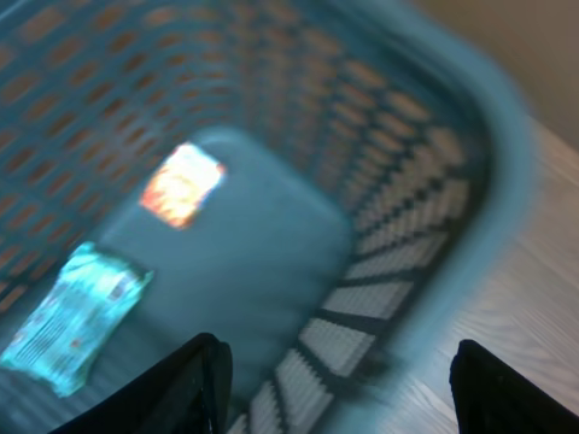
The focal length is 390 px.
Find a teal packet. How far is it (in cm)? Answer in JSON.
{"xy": [66, 329], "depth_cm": 35.3}
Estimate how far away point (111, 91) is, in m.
0.30
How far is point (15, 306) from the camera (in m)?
0.36
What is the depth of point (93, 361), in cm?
37.2
